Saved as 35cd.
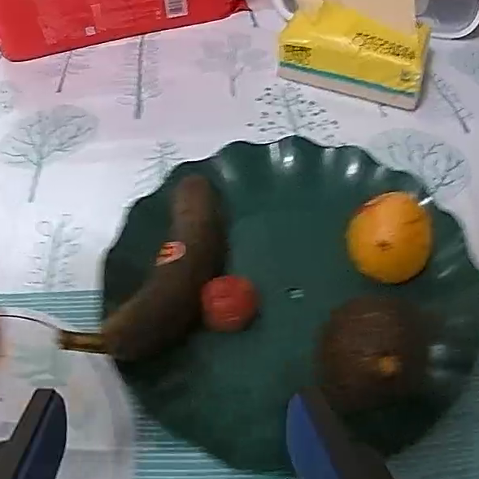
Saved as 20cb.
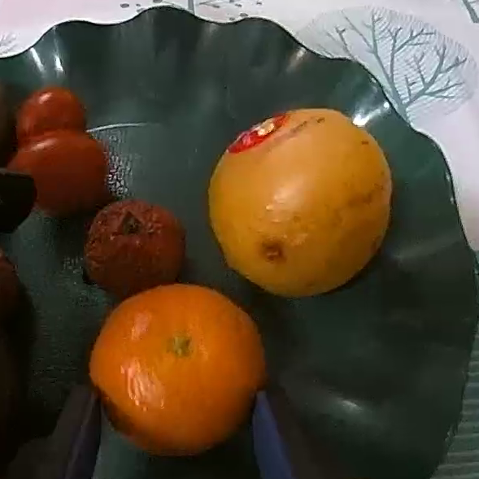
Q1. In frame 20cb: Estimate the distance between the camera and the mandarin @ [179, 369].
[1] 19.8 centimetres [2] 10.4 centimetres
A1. [2] 10.4 centimetres

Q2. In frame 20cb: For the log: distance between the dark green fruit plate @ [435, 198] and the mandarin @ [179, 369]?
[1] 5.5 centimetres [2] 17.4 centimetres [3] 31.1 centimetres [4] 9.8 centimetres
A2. [4] 9.8 centimetres

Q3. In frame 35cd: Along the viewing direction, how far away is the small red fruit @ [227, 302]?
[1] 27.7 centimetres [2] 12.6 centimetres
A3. [1] 27.7 centimetres

